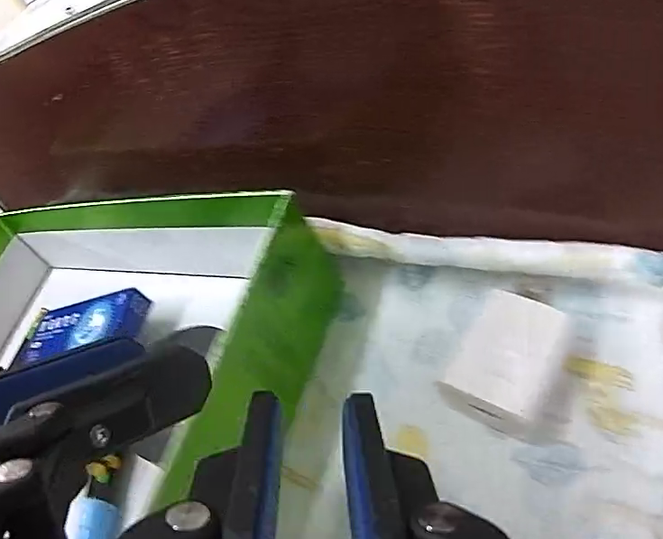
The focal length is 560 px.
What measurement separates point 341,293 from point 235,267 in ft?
0.213

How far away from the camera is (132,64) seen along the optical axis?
23.5cm

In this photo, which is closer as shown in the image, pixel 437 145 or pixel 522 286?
pixel 437 145

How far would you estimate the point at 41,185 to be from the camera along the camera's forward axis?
0.376 metres

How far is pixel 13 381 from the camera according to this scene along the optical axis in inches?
5.06

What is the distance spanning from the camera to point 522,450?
0.656ft

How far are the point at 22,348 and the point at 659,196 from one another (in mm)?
379

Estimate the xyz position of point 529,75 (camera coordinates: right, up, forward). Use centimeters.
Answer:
(6.6, 6.4, 16.8)

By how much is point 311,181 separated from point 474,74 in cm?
10.3

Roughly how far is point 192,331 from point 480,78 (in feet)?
0.611

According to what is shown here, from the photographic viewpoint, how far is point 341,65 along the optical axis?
19.7 centimetres

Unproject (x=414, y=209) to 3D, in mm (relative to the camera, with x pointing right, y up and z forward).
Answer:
(37, 27, 246)

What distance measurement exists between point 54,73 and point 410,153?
196mm

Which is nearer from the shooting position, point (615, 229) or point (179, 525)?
point (179, 525)

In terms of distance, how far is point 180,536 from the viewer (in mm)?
71

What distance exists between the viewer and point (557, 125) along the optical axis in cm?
17.9

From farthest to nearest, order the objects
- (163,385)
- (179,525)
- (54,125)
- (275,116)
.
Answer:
(54,125) → (275,116) → (163,385) → (179,525)

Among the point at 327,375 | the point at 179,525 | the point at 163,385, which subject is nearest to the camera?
the point at 179,525

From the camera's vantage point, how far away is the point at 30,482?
7.1 centimetres

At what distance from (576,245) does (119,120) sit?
0.235 meters

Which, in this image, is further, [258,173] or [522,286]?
[258,173]

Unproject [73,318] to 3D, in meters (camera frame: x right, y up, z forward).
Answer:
(-0.158, -0.030, 0.313)

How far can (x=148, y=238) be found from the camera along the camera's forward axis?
12.33 inches
